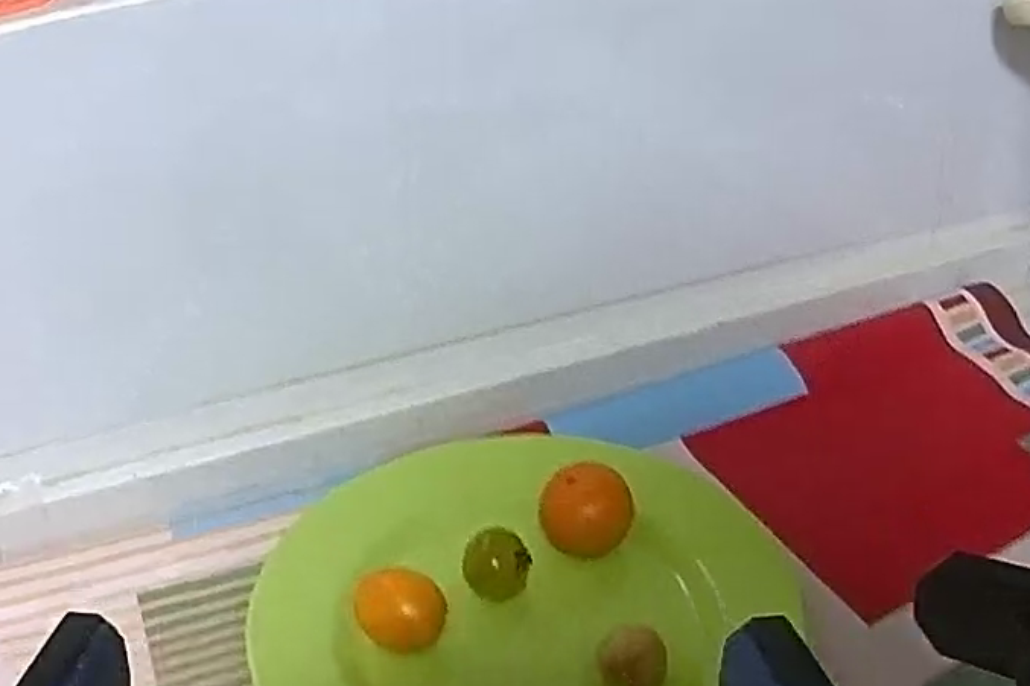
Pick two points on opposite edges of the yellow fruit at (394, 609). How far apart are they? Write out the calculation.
True size ≈ 3.6 cm
Opposite edges: (352, 609), (446, 609)
Size in the image = 446 - 352 = 94 px
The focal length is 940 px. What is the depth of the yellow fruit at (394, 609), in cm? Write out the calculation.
Depth = focal length · true size / size in the image = 940 · 3.6 / 94 = 36.0 cm
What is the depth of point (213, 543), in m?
0.407
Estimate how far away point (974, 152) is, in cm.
53.1
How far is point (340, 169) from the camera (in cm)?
38.7
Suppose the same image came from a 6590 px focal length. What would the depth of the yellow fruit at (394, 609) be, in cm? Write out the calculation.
Depth = focal length · true size / size in the image = 6590 · 3.6 / 94 = 252.4 cm
